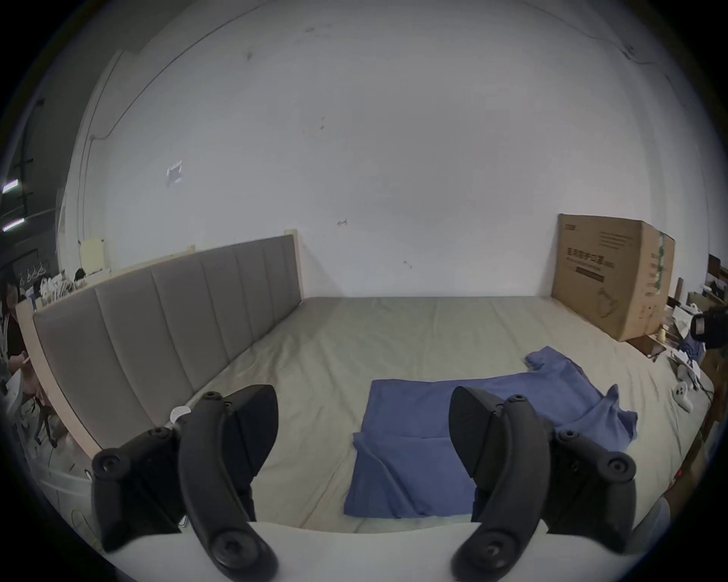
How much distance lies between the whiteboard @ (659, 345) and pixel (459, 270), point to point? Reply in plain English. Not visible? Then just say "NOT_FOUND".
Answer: NOT_FOUND
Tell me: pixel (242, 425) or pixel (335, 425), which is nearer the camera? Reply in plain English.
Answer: Pixel (242, 425), it seems.
